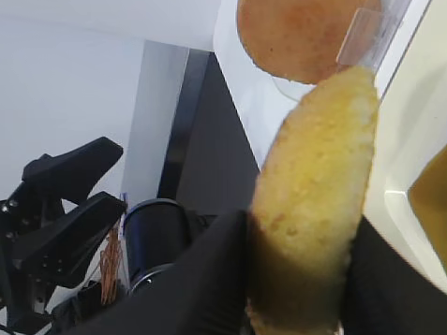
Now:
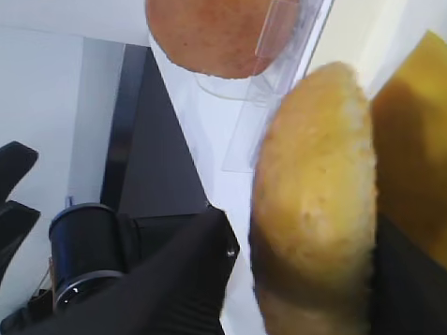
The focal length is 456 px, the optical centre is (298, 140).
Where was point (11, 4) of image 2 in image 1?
[89, 9]
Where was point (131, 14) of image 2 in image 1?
[197, 21]
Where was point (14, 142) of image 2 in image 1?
[102, 138]
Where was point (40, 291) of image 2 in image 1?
[90, 282]
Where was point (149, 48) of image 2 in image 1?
[212, 53]
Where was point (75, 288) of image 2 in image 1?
[149, 279]
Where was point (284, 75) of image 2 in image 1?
hidden
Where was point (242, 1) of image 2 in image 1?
[327, 10]
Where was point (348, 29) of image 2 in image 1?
[438, 38]
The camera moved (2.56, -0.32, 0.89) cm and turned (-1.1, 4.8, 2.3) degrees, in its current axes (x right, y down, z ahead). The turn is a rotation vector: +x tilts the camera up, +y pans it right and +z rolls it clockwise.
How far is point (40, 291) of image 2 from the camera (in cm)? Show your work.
Same point in image 1: (90, 282)
Lens distortion: small
Corrected for the turn = (90, 282) rotated by (1.1, -4.8, -2.3) degrees = (49, 288)
Disparity in x = 49 - 40 = 9 px, too small to triangulate
Depth ≈ 166.8 cm
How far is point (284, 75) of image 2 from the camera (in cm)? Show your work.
Same point in image 1: hidden, so can't triangulate
Depth ≈ 33.1 cm
